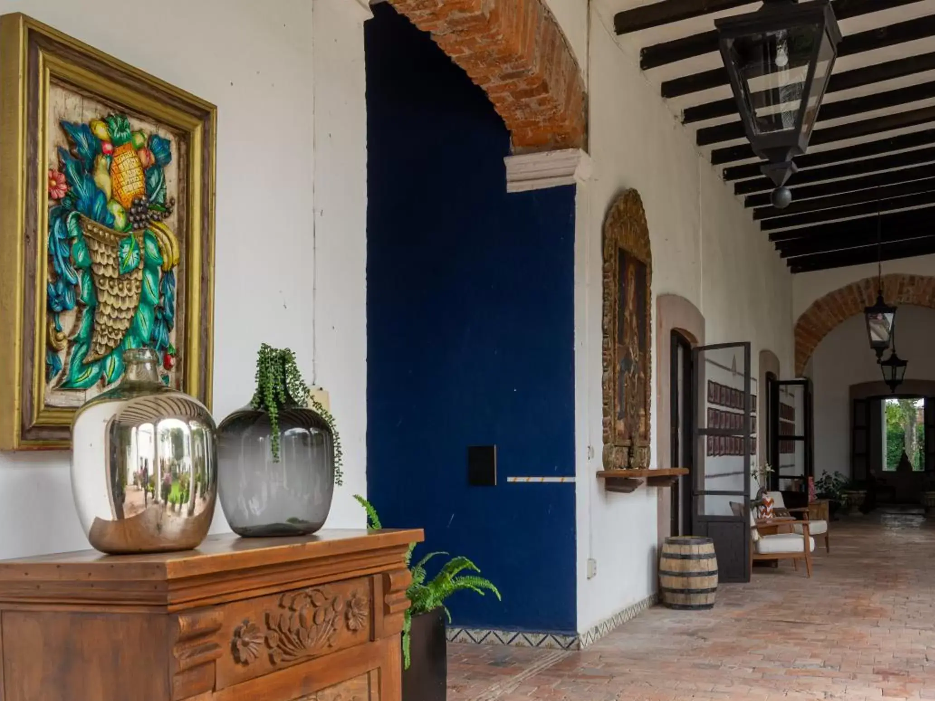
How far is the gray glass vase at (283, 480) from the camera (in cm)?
239.5
